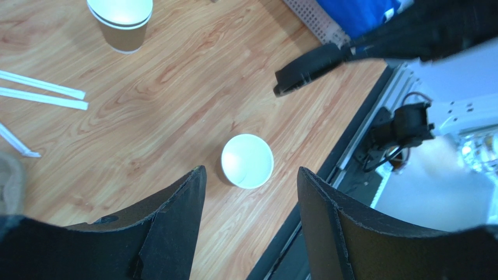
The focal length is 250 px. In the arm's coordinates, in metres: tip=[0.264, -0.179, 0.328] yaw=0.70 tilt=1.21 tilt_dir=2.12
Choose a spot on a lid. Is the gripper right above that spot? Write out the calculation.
Lid: at (125, 12)
Where the gripper would land: (183, 205)
Gap right in the image ~ -0.121 m
Gap up in the image ~ 0.266 m
Image right, in the arm's axes = (cos(yaw), sin(yaw)) = (cos(0.70), sin(0.70)) = (0.765, 0.644)
Image up, in the arm's axes = (-sin(yaw), cos(yaw)) = (-0.644, 0.765)
Move = gap right * image right + gap up * image up = -0.121 * (0.765, 0.644) + 0.266 * (-0.644, 0.765) = (-0.264, 0.126) m
Goal = tip + move = (0.264, -0.179) + (-0.264, 0.126) = (0.000, -0.053) m
Distance to move = sqrt((-0.264)**2 + 0.126**2) = 0.293 m
Lined up (within 0.02 m)? 0.293 >= 0.02, so no
